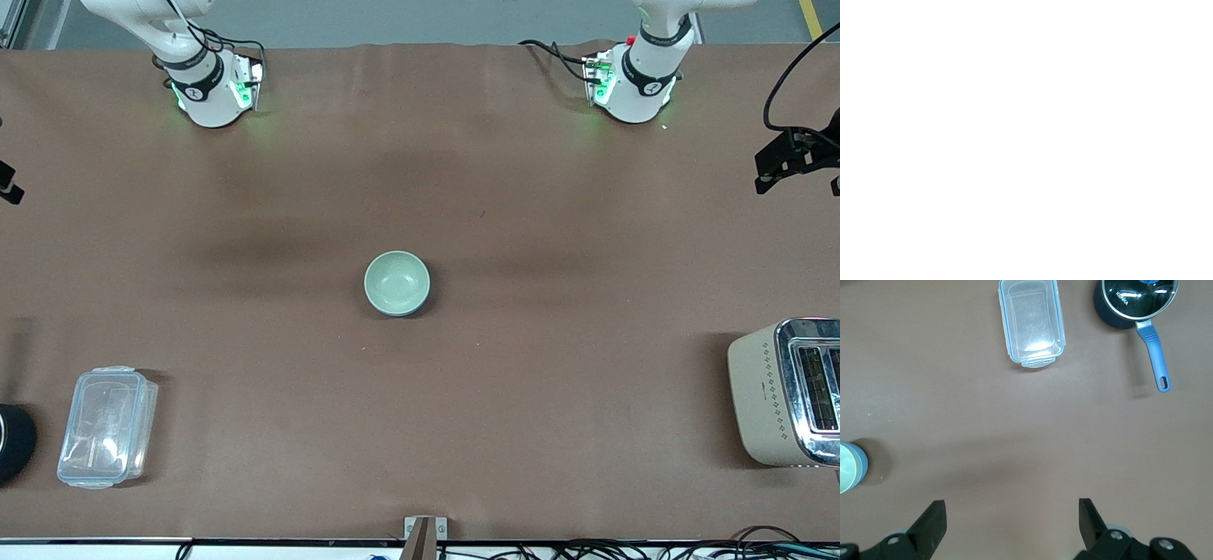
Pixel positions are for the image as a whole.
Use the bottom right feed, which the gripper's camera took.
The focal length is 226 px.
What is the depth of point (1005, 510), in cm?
64.9
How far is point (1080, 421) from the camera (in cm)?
61.9
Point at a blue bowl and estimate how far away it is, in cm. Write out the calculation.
Position in the image: (862, 463)
Edge pixels: (854, 444), (854, 486)
Size in the image = 486 - 444 = 42 px
Physical size ≈ 11.1 cm
Distance from the camera = focal length × physical size / size in the image = 226 × 11.1 / 42 = 59.7 cm
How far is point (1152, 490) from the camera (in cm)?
63.7
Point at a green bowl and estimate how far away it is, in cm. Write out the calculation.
Position in the image: (847, 467)
Edge pixels: (854, 444), (854, 486)
Size in the image = 486 - 444 = 42 px
Physical size ≈ 11.1 cm
Distance from the camera = focal length × physical size / size in the image = 226 × 11.1 / 42 = 59.7 cm
